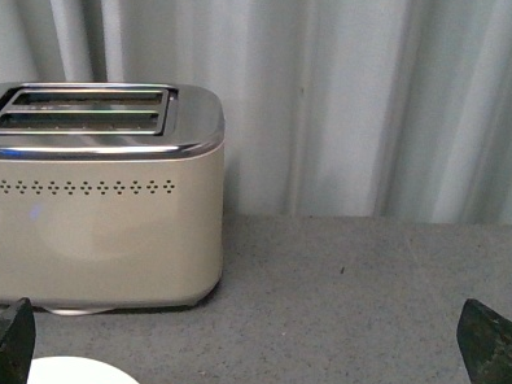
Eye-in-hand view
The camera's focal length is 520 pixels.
axial distance tip to the plate at pixel column 58, row 379 = 8.4in
jaw tip to the toaster at pixel column 82, row 187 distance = 13.2in
the plate at pixel column 58, row 379 lateral offset from jaws = left by 4.7in
Up or down in image to aim the gripper at the plate at pixel column 58, row 379 = down
